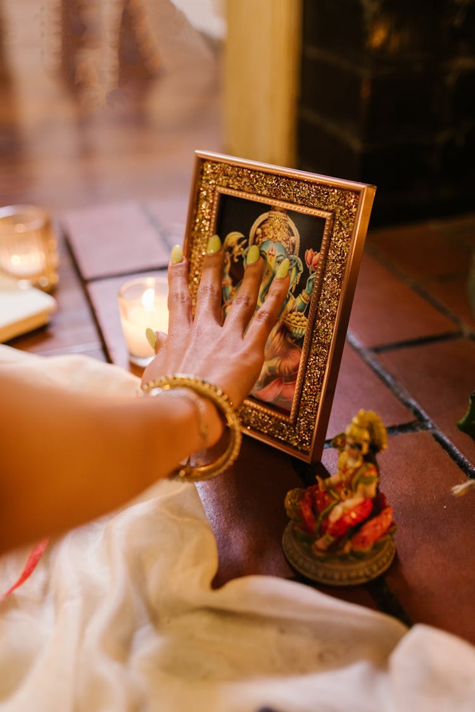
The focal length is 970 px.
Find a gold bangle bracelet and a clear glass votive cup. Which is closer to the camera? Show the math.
Gold bangle bracelet: pixel (221, 407), depth ≈ 66.7 cm
Clear glass votive cup: pixel (142, 314), depth ≈ 92.1 cm
Compare the depths: 66.7 < 92.1
Closer to the camera: gold bangle bracelet
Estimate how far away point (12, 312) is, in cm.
100.7
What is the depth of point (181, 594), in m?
0.67
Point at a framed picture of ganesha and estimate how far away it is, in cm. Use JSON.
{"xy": [313, 286], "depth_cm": 74.7}
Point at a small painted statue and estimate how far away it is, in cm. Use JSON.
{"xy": [346, 495], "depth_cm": 67.1}
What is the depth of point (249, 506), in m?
0.76
